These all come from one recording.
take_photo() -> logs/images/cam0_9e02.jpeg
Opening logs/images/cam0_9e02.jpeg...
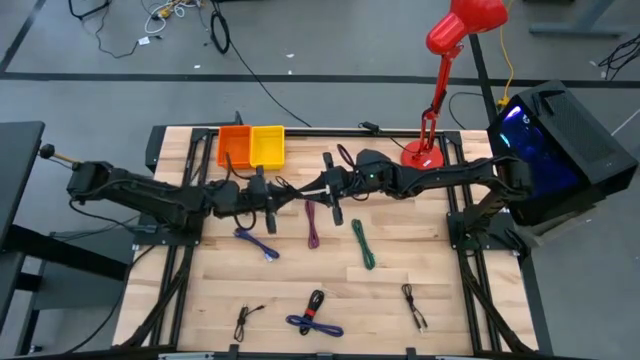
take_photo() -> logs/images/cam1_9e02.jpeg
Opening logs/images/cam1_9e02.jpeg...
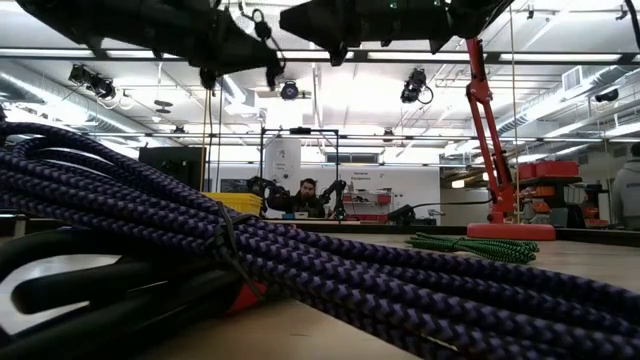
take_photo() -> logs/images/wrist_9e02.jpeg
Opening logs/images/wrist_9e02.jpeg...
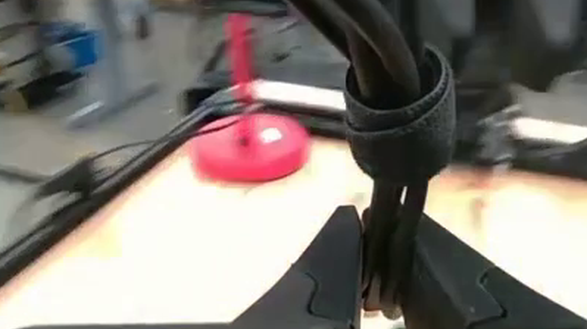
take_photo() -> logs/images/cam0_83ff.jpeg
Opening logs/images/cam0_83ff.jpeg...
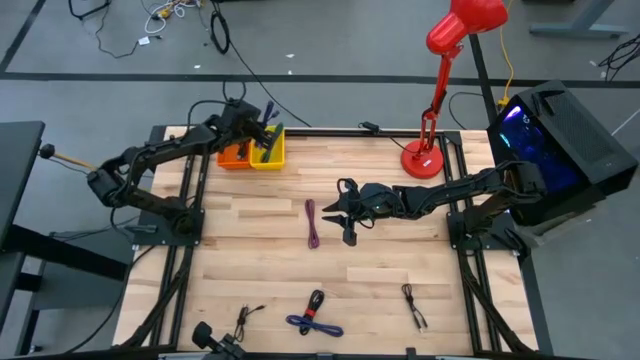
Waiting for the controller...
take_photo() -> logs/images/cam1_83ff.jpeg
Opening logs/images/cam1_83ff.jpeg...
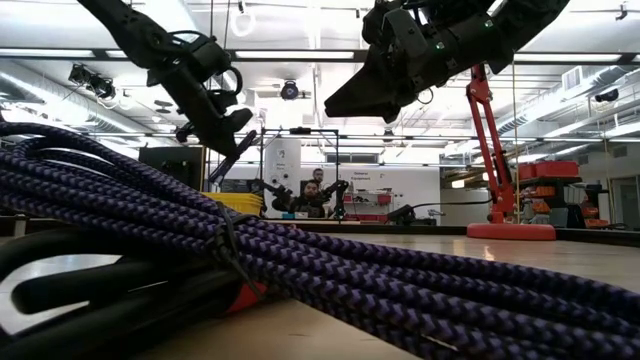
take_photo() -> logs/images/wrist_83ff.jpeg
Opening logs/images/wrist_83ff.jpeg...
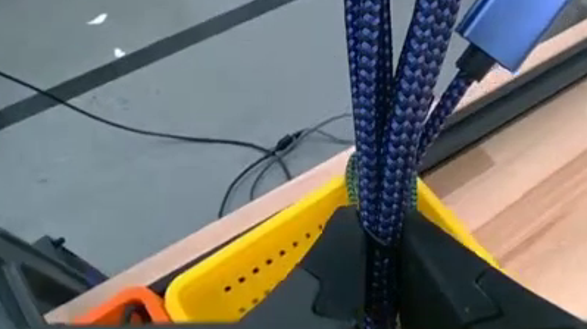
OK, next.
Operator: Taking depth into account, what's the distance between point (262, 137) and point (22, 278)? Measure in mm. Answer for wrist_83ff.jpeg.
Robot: Straight line: 1057 mm.
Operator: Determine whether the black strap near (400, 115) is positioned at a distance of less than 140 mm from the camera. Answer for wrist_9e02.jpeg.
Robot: yes
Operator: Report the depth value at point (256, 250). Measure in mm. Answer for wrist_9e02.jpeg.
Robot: It's roughly 468 mm from the lens.
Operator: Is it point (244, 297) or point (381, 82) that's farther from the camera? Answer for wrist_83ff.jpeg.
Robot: Point (244, 297) sits farther back.
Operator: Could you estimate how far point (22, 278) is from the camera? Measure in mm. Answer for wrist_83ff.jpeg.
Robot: Estimated at 247 mm.
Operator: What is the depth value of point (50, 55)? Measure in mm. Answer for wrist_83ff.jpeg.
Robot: I'd say 1496 mm.
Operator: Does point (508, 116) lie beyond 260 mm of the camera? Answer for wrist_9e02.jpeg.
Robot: yes
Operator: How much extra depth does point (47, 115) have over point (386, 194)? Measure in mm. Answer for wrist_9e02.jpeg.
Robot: Close to 2734 mm.
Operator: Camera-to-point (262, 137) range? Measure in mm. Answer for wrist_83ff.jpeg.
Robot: That's 1294 mm.
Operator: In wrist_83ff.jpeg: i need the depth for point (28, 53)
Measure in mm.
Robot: Maybe 1503 mm.
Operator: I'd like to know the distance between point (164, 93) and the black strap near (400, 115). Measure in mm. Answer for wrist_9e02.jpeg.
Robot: Just about 3213 mm.
